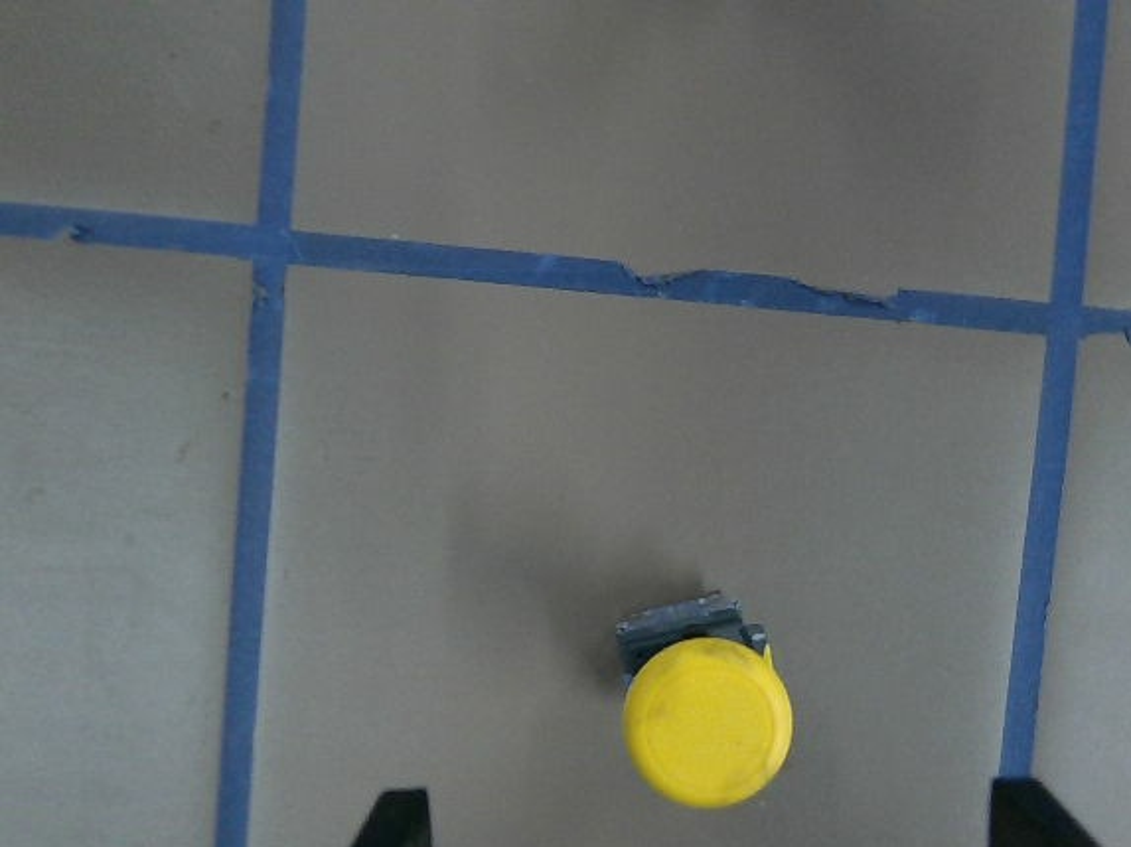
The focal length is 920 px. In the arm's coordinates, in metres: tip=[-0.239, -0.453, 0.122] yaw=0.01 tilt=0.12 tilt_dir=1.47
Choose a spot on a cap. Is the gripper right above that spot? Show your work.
Cap: at (707, 719)
Spot straight below the gripper: (686, 732)
Gap right in the picture: about 0.005 m
Gap up in the picture: about 0.003 m
Picture right, in the arm's axes = (cos(yaw), sin(yaw)) = (cos(0.01), sin(0.01)) = (1.000, 0.010)
Picture up, in the arm's axes = (-sin(yaw), cos(yaw)) = (-0.010, 1.000)
Move = gap right * picture right + gap up * picture up = 0.005 * (1.000, 0.010) + 0.003 * (-0.010, 1.000) = (0.005, 0.003) m
Goal = tip + move = (-0.239, -0.453) + (0.005, 0.003) = (-0.234, -0.450) m
Distance to move = sqrt(0.005^2 + 0.003^2) = 0.006 m
Lined up (within 0.02 m)? 0.006 < 0.02, so yes
